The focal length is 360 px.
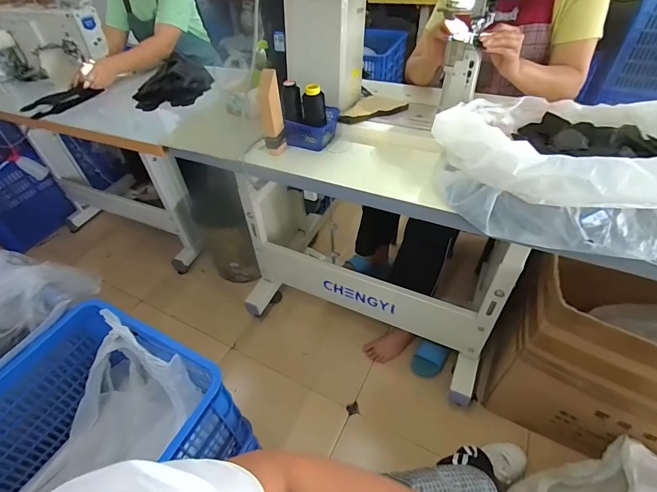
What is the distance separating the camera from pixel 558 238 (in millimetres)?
575

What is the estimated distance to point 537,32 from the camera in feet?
3.10

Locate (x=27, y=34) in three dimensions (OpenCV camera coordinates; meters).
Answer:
(-1.087, -0.760, 1.241)

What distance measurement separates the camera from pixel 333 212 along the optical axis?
5.331 feet

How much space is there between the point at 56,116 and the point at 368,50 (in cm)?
156.8

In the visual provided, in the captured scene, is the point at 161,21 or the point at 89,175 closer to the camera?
the point at 161,21

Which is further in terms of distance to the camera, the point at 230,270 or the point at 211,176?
the point at 211,176

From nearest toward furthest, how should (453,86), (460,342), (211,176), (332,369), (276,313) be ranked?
(453,86) < (460,342) < (332,369) < (276,313) < (211,176)

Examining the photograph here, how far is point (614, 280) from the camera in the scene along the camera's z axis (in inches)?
45.14

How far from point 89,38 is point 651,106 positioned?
1.62m

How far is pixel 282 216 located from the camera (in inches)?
55.18

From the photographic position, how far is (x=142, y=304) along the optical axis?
147.5 cm

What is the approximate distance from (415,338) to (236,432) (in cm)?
73.5

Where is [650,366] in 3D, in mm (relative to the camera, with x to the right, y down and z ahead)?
(621, 234, 725)

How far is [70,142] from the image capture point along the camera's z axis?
165.8 centimetres

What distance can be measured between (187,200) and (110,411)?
90.9 centimetres

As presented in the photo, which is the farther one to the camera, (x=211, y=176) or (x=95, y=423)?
(x=211, y=176)

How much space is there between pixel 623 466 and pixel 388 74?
1781 mm

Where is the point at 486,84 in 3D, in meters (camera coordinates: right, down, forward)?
(0.429, -0.441, 1.007)

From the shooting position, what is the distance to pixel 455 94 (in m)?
0.83

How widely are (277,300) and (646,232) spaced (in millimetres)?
1141

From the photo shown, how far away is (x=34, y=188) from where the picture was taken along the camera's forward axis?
1912 millimetres

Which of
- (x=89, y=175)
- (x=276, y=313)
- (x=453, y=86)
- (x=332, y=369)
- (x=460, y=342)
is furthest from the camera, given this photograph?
(x=89, y=175)
